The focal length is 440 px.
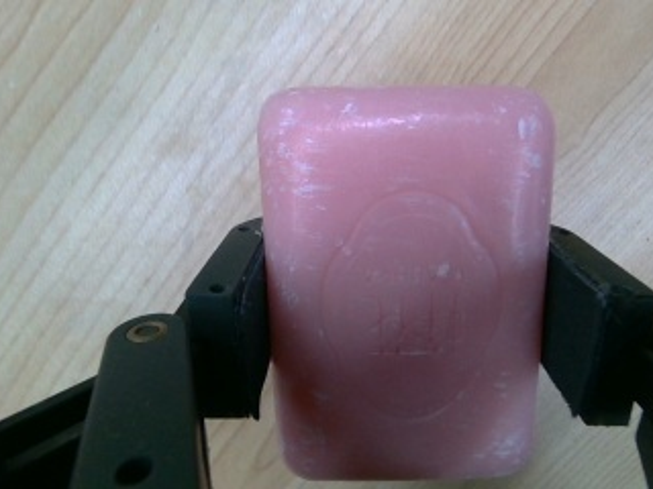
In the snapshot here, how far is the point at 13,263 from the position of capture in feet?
0.447

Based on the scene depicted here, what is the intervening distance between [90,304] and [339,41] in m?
0.106

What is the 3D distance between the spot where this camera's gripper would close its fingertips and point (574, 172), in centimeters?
6.2

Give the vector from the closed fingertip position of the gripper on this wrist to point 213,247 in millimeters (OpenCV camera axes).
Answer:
(-50, -1, 22)

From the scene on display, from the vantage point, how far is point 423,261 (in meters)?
0.074

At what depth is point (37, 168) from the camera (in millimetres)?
130

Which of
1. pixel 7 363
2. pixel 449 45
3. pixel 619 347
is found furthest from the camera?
pixel 7 363

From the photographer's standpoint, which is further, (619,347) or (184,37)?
(184,37)

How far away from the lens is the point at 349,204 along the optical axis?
7.4 cm

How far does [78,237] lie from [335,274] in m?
0.094

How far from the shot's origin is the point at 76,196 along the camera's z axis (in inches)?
5.17

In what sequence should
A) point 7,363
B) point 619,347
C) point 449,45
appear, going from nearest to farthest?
point 619,347 → point 449,45 → point 7,363

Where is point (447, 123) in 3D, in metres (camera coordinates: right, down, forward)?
(0.020, -0.020, 0.071)

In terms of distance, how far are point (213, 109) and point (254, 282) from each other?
0.220 ft

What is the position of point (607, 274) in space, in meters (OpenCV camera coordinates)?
(0.047, 0.005, 0.071)

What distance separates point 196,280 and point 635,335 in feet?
0.234

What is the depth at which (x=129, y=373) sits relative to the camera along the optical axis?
0.062 meters

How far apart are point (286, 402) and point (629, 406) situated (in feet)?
0.196

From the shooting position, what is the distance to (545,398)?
137 millimetres

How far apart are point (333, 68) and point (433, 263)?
0.237 ft

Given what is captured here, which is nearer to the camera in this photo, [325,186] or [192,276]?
[325,186]

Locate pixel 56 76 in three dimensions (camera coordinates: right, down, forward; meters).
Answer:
(-0.074, -0.046, 0.126)

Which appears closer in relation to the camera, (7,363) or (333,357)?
(333,357)

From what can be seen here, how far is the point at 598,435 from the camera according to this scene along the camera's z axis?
13.8cm

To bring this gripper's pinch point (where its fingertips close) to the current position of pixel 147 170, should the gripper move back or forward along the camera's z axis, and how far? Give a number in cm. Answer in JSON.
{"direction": "forward", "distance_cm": 1.8}

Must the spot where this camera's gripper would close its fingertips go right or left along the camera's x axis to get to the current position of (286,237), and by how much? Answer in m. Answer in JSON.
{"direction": "left", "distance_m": 0.023}

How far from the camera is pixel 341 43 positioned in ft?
0.397
